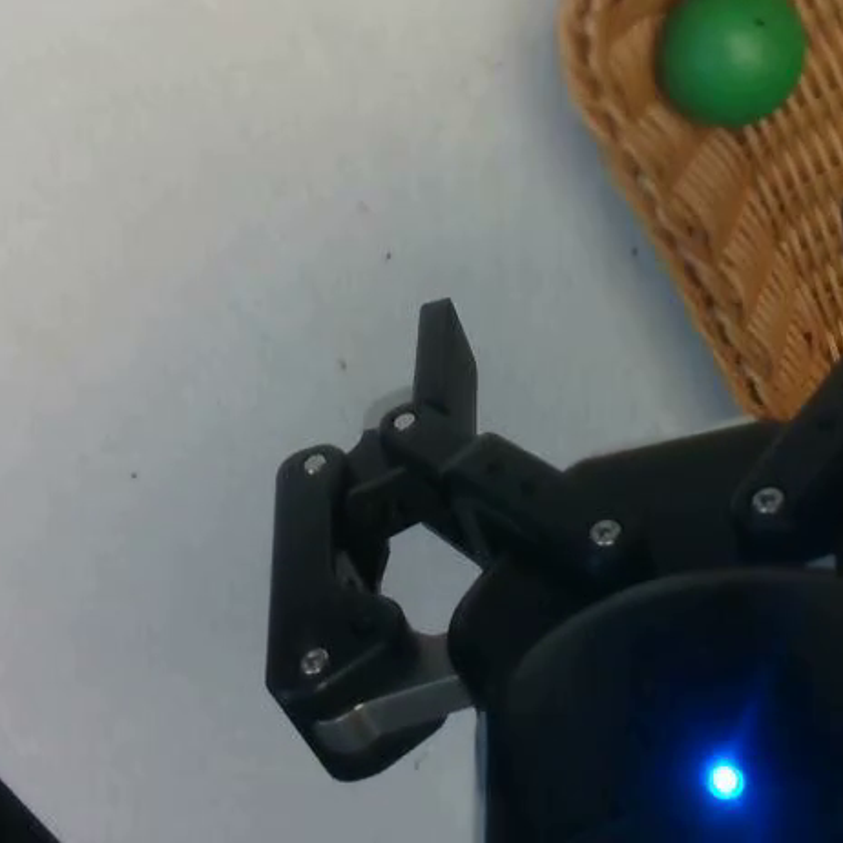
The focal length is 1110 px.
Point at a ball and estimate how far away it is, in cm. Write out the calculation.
Pixel: (734, 41)
Edge pixels: (661, 38), (803, 64)
Size in the image = √((803 − 661)² + (64 − 38)²) = 144 px
Real size ≈ 4.6 cm
Distance = focal length × real size ÷ size in the image = 1110 × 4.6 ÷ 144 = 35.5 cm
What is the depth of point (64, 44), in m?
0.379
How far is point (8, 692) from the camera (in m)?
0.571
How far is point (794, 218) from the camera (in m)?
0.393
